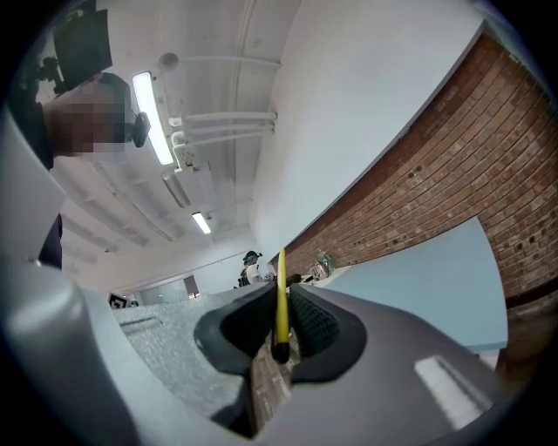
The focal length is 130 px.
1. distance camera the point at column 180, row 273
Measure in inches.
144 in.
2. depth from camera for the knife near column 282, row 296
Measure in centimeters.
10 cm.
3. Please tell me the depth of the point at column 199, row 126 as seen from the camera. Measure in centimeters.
126 cm.
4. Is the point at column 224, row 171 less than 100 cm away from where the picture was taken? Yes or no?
No.
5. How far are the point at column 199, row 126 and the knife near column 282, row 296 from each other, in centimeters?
195 cm.
